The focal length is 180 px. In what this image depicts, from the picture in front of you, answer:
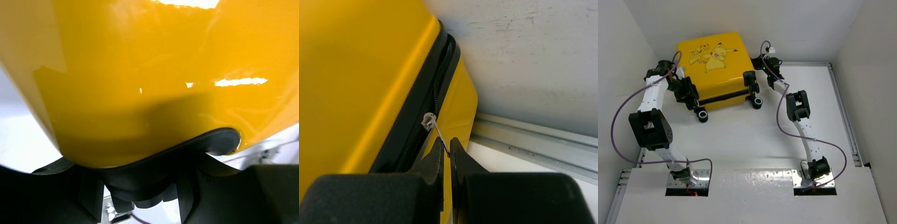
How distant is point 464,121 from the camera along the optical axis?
0.752 feet

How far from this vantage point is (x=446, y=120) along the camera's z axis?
0.185 metres

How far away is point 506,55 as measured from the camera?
0.613 feet

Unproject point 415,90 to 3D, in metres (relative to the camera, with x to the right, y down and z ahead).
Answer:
(-0.030, -0.019, 0.151)

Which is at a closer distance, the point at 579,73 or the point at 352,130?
the point at 352,130

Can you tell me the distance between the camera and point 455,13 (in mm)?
182

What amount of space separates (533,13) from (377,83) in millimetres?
131

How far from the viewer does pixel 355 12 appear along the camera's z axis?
0.420ft

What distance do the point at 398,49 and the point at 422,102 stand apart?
0.046m

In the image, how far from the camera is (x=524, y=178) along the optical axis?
34mm

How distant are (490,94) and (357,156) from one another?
0.621 feet

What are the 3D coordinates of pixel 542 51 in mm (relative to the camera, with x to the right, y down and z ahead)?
(80, -56, 162)

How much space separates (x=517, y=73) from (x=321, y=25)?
175 millimetres

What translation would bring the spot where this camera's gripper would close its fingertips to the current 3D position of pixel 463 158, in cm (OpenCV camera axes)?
(0.9, 0.2, -5.2)

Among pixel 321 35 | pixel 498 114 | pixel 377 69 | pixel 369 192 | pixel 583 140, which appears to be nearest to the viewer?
pixel 369 192

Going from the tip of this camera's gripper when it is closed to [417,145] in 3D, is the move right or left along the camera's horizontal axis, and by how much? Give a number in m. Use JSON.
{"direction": "left", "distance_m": 0.025}

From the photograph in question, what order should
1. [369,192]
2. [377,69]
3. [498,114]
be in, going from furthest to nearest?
[498,114]
[377,69]
[369,192]

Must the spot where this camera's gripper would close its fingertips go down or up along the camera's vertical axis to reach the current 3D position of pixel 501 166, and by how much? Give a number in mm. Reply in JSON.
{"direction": "down", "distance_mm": 40}

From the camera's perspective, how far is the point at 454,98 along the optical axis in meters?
0.198

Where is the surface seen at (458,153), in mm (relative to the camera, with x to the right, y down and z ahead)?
(4, 23, 105)

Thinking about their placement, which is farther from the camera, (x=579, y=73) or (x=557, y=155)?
(x=557, y=155)

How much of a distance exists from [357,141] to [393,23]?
0.095 metres

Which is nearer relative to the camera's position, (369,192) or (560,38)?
(369,192)

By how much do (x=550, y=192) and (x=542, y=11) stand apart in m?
0.147

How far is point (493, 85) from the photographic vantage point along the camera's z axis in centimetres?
23.9

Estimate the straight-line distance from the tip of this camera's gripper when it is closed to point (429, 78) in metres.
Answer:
0.057

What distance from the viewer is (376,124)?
13.2 centimetres
